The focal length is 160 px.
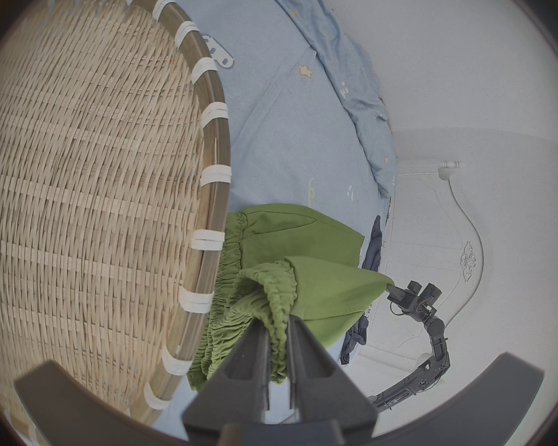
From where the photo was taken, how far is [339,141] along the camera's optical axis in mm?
357

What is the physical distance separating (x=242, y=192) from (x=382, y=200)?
0.899 m

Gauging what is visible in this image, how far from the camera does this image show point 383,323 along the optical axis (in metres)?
0.769

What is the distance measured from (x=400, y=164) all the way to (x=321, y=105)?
121.3 centimetres

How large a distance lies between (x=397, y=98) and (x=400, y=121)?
0.249m

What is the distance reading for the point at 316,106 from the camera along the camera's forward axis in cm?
27.8

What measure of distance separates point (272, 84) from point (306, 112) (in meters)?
0.086

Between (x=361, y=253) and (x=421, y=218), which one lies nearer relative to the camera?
(x=361, y=253)

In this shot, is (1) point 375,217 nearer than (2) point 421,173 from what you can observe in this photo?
Yes

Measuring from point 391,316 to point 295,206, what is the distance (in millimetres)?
1002

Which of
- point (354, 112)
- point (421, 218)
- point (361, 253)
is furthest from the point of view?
point (421, 218)

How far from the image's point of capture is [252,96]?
6.71 inches

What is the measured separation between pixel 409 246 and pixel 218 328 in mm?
1142

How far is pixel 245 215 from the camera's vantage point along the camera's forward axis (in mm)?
168

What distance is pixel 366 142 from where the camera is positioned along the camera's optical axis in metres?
0.501

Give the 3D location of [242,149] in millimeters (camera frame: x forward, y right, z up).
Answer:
(167, -39, 79)

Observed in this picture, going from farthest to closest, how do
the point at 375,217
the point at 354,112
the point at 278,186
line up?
the point at 375,217, the point at 354,112, the point at 278,186

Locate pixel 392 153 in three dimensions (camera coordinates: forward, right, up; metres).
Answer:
(0.664, 0.545, 0.338)

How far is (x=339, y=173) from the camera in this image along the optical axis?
360 millimetres

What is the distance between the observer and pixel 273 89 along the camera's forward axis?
0.194 metres

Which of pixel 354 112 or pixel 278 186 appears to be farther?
pixel 354 112

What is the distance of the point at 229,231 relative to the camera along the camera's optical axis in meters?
0.155

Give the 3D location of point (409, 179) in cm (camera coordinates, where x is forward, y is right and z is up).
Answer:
(100.9, 96.4, 33.3)
